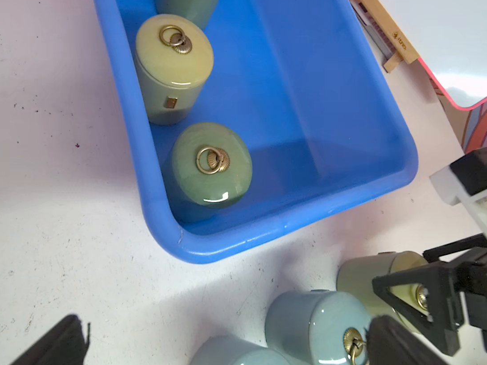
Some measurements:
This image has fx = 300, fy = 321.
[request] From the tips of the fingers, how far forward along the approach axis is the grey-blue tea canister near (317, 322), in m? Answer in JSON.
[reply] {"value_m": 0.12}
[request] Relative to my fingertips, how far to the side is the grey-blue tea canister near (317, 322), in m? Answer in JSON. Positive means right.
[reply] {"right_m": 0.08}
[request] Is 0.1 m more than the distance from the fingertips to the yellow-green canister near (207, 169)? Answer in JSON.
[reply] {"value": false}
